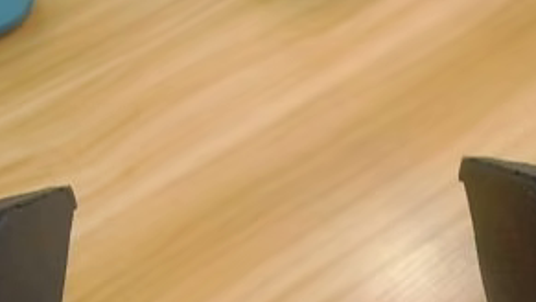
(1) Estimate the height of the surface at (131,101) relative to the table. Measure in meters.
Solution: 0.000m
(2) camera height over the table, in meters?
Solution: 0.321m
